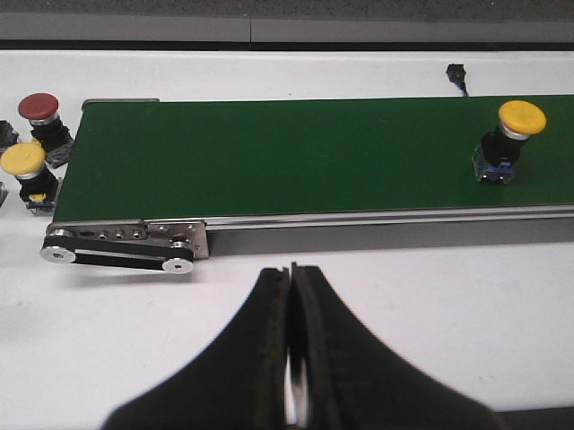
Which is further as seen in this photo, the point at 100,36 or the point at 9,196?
the point at 100,36

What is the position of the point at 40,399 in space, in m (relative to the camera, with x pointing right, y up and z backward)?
(-0.199, -0.165, -0.357)

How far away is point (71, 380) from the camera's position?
14.43 inches

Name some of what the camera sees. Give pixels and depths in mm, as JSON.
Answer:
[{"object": "green conveyor belt", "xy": [296, 157], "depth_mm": 432}]

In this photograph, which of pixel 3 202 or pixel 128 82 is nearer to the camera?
pixel 3 202

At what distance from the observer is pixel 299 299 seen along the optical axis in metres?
0.10

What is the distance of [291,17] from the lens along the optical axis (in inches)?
23.82

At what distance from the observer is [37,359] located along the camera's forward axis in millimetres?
374

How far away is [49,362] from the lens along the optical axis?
1.225 feet

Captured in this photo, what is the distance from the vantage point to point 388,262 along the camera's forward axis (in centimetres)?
44.8

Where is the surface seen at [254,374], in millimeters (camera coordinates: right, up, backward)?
(-5, -27, -67)

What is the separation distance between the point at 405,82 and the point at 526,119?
26.7 cm

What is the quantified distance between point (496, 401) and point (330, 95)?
0.40 metres

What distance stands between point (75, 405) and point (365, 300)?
262mm

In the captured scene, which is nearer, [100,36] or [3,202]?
[3,202]

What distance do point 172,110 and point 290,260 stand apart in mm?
198

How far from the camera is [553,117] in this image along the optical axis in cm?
47.6

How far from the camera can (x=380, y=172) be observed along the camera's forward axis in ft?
1.39
